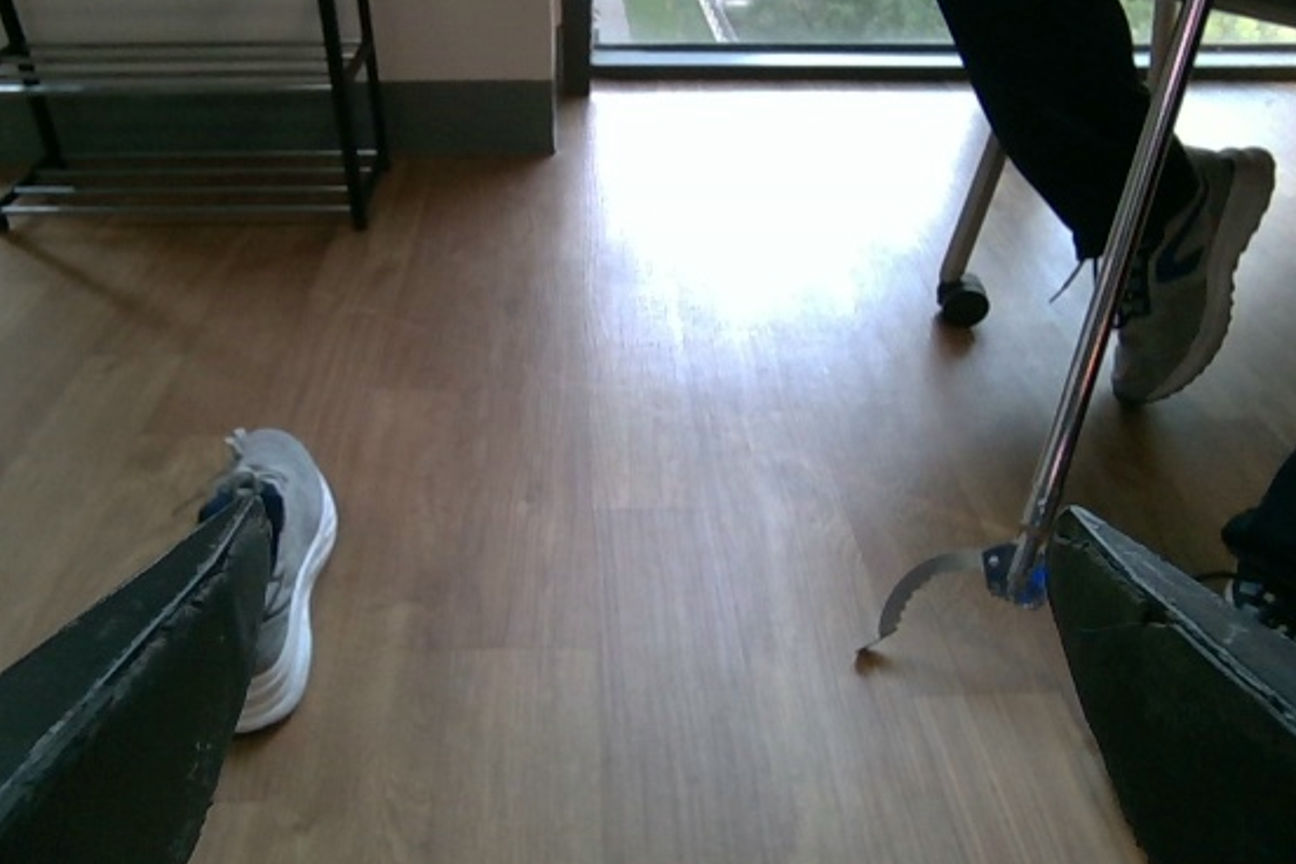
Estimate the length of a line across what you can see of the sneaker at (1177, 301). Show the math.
Physical size ≈ 25.1 cm
Opposite edges: (1145, 402), (1227, 150)
Size in the image = √((1227 − 1145)² + (402 − 150)²) = 265 px
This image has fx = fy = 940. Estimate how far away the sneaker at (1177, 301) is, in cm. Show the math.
Depth = focal length × physical size / size in the image = 940 × 25.1 / 265 = 89.0 cm
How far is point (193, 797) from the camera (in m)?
0.084
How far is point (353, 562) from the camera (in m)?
0.758
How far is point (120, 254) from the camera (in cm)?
117.1
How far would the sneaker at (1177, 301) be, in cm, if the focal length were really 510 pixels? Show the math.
Depth = focal length × physical size / size in the image = 510 × 25.1 / 265 = 48.3 cm
